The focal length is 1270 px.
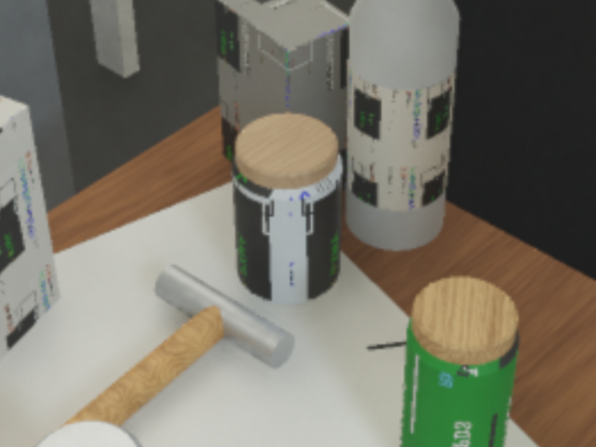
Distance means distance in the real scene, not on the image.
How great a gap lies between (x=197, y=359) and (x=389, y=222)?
7.31 inches

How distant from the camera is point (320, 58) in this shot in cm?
92.5

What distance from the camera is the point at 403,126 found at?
2.950ft

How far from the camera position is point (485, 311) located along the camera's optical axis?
735 mm

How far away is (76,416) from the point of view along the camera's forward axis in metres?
0.821

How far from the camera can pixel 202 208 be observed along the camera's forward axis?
3.319 ft

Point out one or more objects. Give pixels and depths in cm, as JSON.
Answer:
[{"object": "jar", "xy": [286, 208], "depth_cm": 86.2}]

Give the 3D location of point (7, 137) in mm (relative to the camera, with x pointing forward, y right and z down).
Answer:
(811, -188, -55)

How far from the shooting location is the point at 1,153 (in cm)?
81.0

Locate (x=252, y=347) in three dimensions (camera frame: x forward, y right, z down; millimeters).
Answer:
(877, -32, 85)

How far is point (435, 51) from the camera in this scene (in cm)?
86.3

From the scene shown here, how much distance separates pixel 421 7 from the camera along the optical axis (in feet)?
2.781
